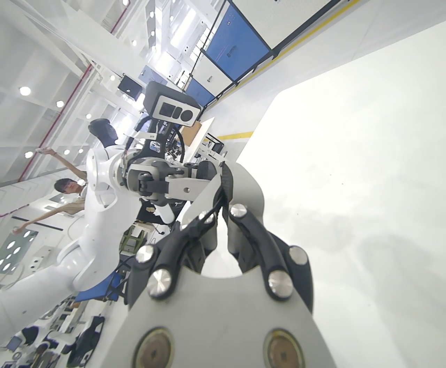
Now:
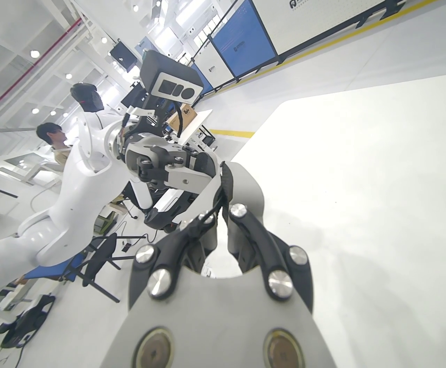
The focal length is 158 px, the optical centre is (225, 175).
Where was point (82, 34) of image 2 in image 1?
[94, 77]
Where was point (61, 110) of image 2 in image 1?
[87, 146]
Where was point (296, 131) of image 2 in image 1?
[293, 118]
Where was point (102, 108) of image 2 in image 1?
[116, 137]
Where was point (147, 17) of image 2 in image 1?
[145, 48]
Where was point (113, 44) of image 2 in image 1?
[119, 79]
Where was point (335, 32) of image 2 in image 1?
[327, 10]
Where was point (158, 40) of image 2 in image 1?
[158, 66]
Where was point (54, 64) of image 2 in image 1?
[75, 108]
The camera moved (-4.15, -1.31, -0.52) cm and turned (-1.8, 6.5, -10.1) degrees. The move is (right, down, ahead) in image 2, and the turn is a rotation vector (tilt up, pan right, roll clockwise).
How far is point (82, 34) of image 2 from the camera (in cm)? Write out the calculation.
In image 1: (94, 77)
Lens distortion: small
Without the rotation = (94, 77) rotated by (1.8, -6.5, 10.1) degrees = (80, 33)
Disparity in x = 80 - 82 = -2 px, too small to triangulate
Depth ≈ 379.7 cm
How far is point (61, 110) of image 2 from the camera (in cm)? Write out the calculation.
In image 1: (87, 146)
Lens distortion: small
Without the rotation = (87, 146) rotated by (1.8, -6.5, 10.1) degrees = (59, 109)
Disparity in x = 59 - 61 = -2 px, too small to triangulate
Depth ≈ 466.3 cm
